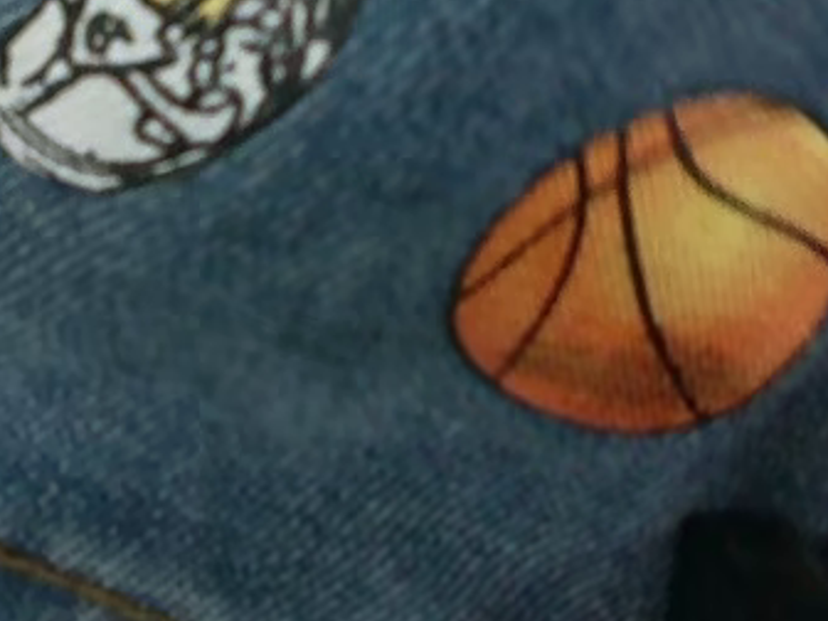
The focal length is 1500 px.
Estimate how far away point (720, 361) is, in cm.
11.1
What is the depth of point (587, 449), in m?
0.114
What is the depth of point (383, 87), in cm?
9.8
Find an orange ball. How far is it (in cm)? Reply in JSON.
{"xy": [661, 274], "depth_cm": 10.7}
